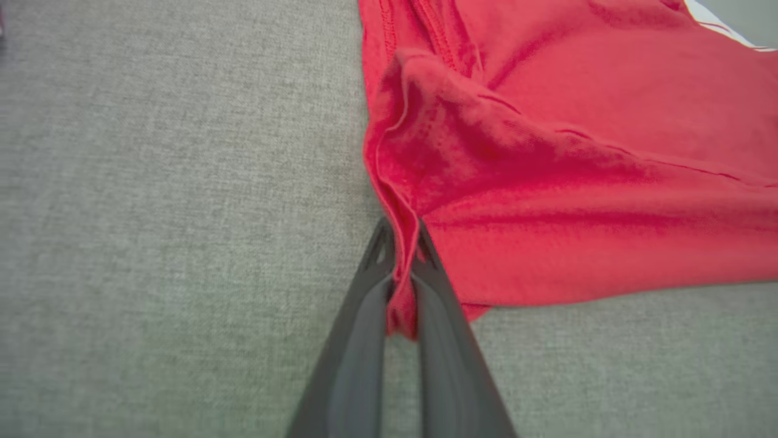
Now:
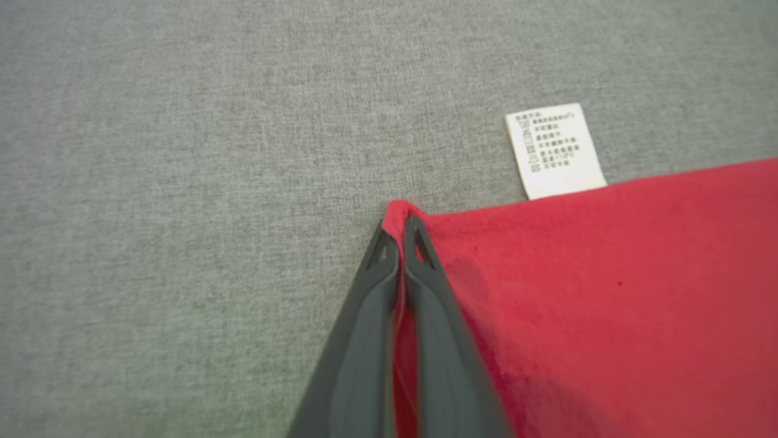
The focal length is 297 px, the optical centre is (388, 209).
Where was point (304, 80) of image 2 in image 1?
out of view
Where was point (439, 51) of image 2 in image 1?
out of view
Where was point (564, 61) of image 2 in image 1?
out of view
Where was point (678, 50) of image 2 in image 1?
out of view
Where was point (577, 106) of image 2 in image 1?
out of view
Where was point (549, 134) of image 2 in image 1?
out of view
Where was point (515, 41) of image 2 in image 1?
out of view
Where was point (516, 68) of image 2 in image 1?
out of view
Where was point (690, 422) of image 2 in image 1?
[503, 14]
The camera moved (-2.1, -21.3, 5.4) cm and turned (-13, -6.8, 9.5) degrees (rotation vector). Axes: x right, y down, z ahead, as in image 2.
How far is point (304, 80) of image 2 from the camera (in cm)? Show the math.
Match in image 1: out of view, so can't triangulate
Estimated depth ~ 10.5 cm
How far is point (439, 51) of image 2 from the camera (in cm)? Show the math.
Match in image 1: out of view, so can't triangulate
Estimated depth ~ 10.9 cm
